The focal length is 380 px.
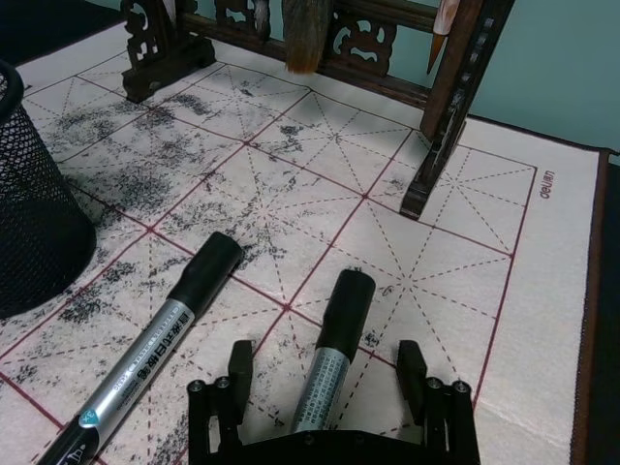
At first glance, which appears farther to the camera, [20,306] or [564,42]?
[564,42]

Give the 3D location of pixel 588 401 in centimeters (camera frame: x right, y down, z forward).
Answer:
(13.2, 7.9, 17.8)

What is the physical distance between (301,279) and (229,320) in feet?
0.15

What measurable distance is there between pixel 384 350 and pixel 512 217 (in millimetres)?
138

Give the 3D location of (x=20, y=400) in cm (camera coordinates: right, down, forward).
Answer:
(-12.9, 7.5, 17.0)

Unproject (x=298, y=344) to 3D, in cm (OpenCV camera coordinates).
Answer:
(-0.4, 5.7, 19.4)

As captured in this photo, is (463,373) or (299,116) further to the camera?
(299,116)

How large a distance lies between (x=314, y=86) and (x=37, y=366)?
304 millimetres

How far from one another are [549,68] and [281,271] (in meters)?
0.27

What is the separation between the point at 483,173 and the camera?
288 mm

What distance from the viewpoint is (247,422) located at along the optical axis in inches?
6.68

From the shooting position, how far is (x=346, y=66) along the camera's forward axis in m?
0.27

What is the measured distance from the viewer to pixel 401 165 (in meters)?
0.29

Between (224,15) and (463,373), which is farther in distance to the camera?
(224,15)

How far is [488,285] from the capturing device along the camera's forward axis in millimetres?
220

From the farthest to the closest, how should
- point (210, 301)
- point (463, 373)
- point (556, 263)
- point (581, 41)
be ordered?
1. point (581, 41)
2. point (556, 263)
3. point (210, 301)
4. point (463, 373)

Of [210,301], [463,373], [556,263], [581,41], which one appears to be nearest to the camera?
[463,373]

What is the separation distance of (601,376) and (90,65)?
46.8 cm

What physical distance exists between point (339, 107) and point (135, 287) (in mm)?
230

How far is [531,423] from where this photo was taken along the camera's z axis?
171mm

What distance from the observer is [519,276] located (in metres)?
0.23

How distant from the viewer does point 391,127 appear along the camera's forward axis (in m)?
0.33

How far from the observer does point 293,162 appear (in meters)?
0.29
